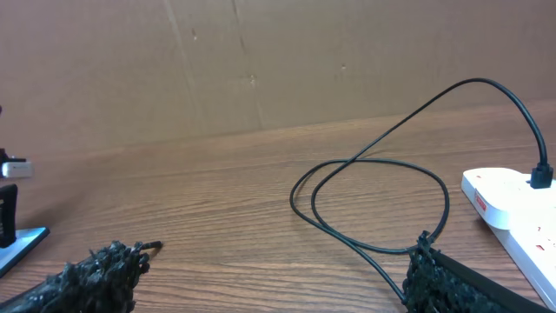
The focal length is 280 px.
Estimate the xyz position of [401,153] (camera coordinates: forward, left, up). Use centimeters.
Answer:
(45.5, -20.4, 0.3)

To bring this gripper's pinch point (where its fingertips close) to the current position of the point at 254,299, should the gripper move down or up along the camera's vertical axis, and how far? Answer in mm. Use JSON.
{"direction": "down", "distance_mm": 109}

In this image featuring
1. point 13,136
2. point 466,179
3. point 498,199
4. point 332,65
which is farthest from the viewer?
point 13,136

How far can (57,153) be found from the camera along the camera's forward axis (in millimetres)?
813

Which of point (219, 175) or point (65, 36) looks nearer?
point (219, 175)

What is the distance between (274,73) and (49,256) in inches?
19.39

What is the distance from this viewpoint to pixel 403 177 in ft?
1.308

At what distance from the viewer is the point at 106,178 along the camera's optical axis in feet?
1.952

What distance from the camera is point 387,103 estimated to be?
0.578 metres

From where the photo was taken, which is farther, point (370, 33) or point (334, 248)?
point (370, 33)

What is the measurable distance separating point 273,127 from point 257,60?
0.497 ft

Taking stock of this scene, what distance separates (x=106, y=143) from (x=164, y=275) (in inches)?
22.39

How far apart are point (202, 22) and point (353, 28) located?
29.7 cm

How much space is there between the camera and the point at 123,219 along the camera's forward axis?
451mm

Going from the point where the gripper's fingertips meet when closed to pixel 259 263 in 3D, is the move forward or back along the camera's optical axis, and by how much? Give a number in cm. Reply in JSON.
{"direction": "forward", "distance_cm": 22.4}

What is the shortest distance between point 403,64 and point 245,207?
401mm

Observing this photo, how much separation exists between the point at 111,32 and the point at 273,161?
0.462m

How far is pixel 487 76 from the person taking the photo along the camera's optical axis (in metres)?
0.519

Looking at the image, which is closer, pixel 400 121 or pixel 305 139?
pixel 400 121

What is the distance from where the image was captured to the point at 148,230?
0.413 meters

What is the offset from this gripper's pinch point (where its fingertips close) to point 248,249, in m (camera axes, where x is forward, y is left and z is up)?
(0.247, 0.032, -0.079)

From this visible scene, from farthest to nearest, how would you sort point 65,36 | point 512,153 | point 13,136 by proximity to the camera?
point 13,136 > point 65,36 > point 512,153

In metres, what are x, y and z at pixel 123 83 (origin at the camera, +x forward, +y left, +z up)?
(0.666, 0.360, 0.172)

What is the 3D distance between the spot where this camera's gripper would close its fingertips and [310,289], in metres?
0.211

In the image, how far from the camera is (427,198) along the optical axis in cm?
35.5

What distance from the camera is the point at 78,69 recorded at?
2.203 ft

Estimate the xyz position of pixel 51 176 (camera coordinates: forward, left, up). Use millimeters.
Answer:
(667, 535, -51)
